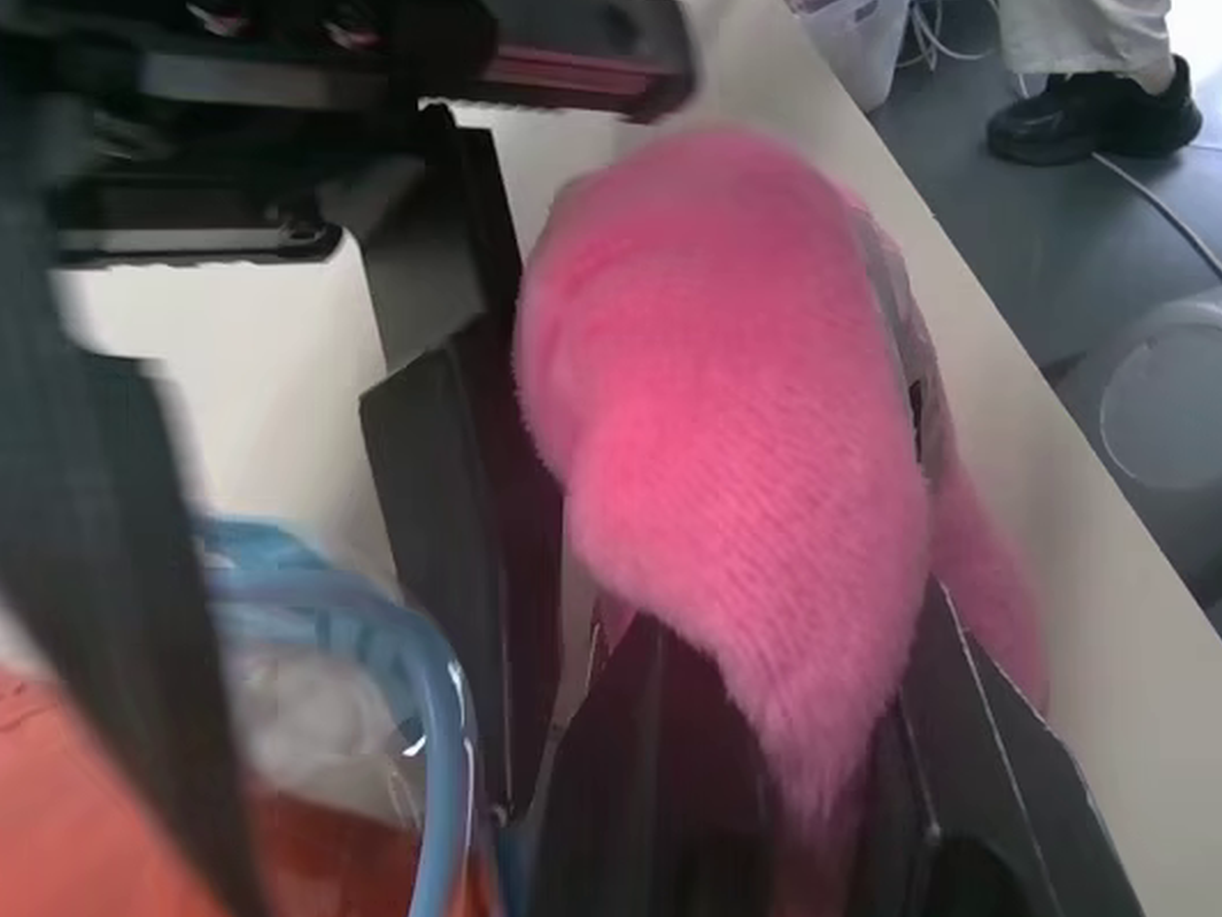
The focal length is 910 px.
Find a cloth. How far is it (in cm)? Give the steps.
Position in the image: (1083, 8)
Opposite edges: (1002, 12), (1165, 12)
Size in pixels = 1165 - 1002 = 163 px
Physical size ~ 17.1 cm
Distance from the camera = focal length * physical size / size in pixels = 910 * 17.1 / 163 = 95.5 cm
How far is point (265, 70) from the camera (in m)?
0.085
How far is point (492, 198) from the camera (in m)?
0.115
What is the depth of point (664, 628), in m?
0.064
